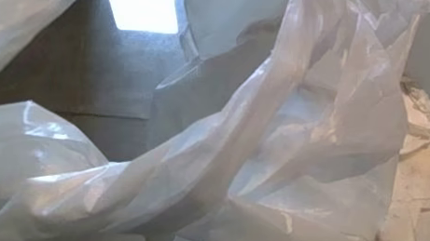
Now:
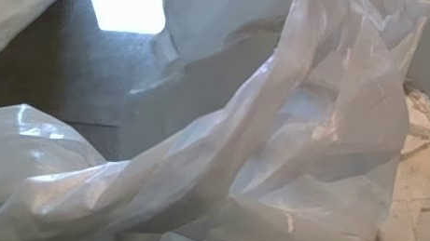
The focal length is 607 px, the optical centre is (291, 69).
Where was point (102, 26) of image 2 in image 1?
[127, 22]
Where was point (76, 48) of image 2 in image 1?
[105, 43]
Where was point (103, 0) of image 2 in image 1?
out of view
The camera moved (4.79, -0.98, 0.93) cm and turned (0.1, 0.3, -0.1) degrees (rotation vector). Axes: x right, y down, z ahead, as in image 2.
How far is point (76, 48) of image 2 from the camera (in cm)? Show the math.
Same point in image 1: (105, 43)
Lens distortion: small
With the camera's turn undone = (105, 43) rotated by (-0.1, -0.3, 0.1) degrees = (102, 44)
Shift in x = 102 - 76 = 26 px
Pixels from centre = 102 - 291 = -189 px
Depth = (focal length * move right - pixels from centre * move ahead) / shift = (607 * 4.79 - (-189) * 0.93) / 26 = (2907.53 - (-175.77)) / 26 = 3083.3 / 26 = 118.6 cm
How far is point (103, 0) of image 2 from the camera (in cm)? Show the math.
Same point in image 1: out of view, so can't triangulate
Depth by eye ~ 130.0 cm
